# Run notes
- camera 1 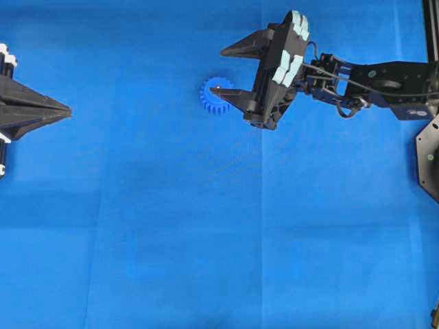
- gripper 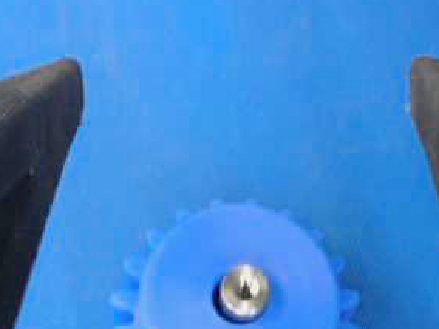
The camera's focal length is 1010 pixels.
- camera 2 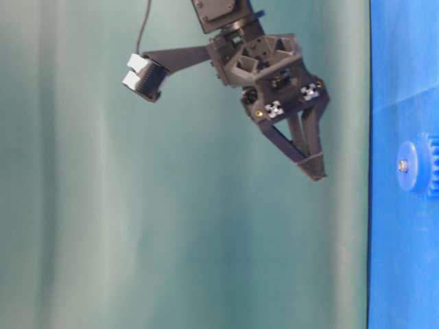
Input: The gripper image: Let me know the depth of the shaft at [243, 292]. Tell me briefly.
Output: 23.9 centimetres, roughly.
